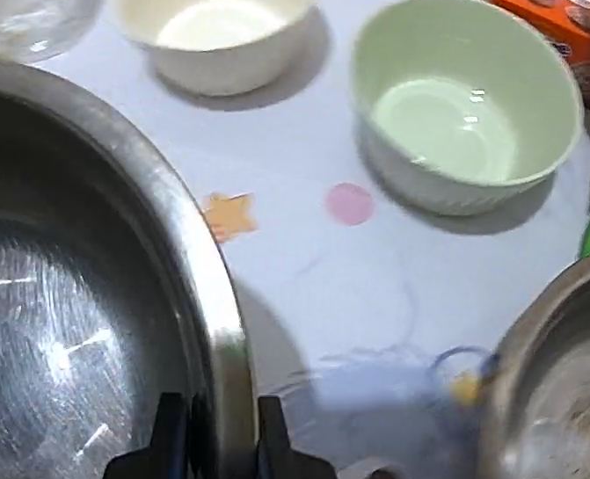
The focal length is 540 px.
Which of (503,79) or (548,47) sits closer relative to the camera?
(548,47)

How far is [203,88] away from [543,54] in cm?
18.7

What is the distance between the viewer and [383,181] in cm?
28.5

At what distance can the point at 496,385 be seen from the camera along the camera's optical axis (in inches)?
7.65

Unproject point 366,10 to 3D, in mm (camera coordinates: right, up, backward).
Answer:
(51, 151, -335)

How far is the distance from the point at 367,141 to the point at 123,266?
0.15 m

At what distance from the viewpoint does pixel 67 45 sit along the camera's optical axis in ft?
1.06

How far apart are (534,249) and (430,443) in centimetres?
11.6

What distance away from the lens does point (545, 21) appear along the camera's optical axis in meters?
0.27

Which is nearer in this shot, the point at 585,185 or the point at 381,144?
the point at 381,144

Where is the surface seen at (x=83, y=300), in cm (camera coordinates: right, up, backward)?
(-6.3, -1.8, -15.3)

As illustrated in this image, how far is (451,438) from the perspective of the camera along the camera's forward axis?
235 mm

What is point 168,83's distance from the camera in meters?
0.31

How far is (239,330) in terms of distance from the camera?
0.10 metres

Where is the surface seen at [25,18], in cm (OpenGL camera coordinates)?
(-16.6, 14.6, -29.5)

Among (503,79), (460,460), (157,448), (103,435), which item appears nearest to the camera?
(157,448)

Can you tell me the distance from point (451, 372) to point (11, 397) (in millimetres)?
192

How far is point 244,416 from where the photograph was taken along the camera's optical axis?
10.1cm

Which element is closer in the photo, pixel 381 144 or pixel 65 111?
pixel 65 111

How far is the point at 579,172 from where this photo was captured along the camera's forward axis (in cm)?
29.0

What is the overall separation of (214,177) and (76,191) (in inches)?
5.92

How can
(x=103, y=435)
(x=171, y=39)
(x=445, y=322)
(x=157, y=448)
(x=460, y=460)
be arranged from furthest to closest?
(x=171, y=39) → (x=445, y=322) → (x=460, y=460) → (x=103, y=435) → (x=157, y=448)

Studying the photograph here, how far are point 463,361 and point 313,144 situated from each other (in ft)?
0.45
